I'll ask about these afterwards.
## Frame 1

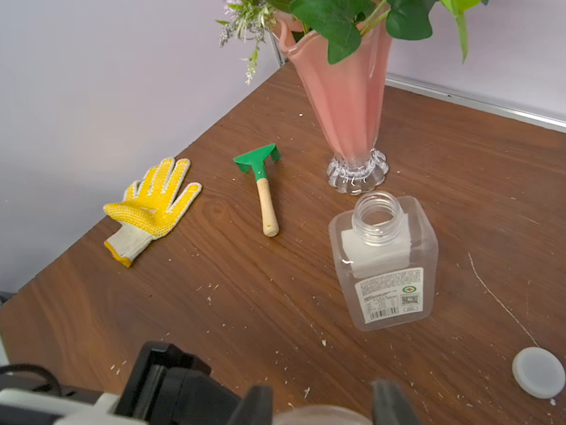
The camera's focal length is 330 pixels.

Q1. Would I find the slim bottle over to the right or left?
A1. right

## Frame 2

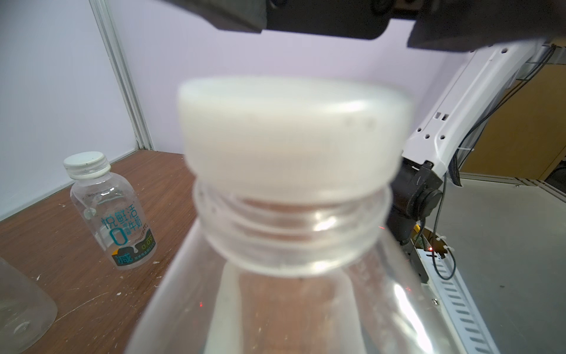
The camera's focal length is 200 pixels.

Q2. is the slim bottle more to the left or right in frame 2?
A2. left

